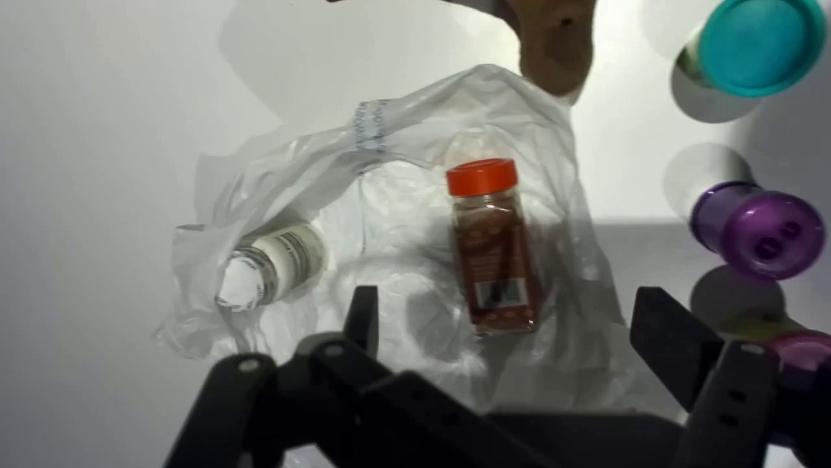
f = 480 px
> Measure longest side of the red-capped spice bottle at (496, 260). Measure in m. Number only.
0.108
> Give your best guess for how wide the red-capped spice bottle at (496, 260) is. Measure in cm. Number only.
4.5
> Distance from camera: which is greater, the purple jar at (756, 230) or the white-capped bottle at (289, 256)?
white-capped bottle
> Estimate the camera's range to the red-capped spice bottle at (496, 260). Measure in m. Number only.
0.286
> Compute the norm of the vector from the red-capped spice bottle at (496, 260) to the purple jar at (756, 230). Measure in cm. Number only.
13.2
